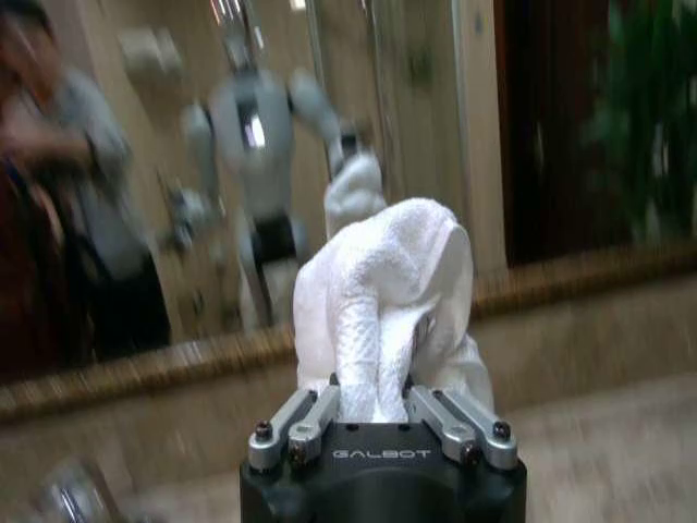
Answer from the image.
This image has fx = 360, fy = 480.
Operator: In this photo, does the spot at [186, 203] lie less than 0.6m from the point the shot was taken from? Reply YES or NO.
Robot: NO
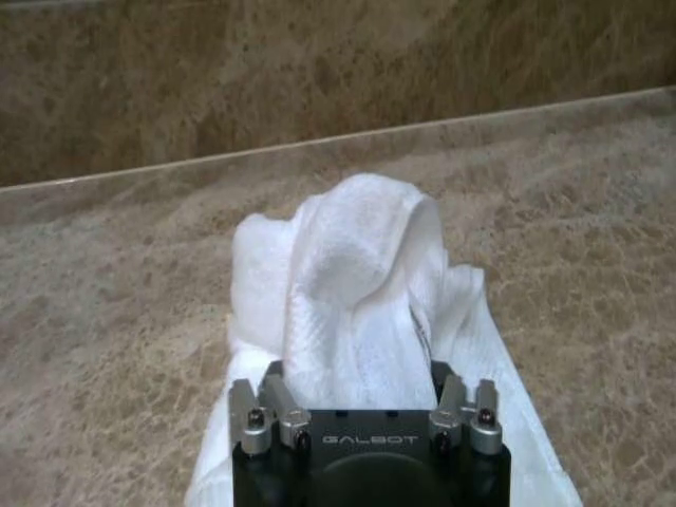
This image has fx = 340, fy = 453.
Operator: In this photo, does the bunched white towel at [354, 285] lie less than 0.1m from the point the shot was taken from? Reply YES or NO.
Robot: NO
